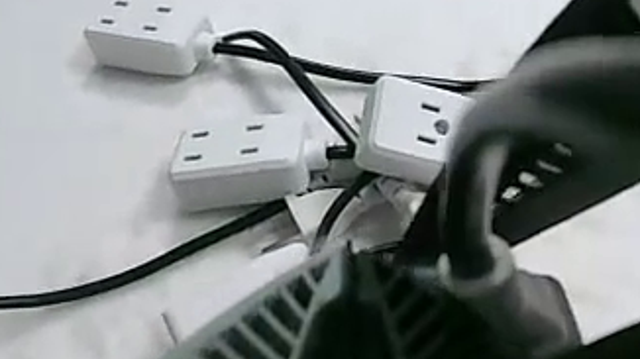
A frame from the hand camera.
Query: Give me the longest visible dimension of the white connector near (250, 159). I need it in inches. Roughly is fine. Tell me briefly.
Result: Estimated 2 inches.
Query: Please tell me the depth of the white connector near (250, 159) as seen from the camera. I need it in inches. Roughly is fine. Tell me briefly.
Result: 13 inches from the camera.
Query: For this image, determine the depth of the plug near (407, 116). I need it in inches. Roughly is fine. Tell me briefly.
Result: Its depth is about 12 inches.
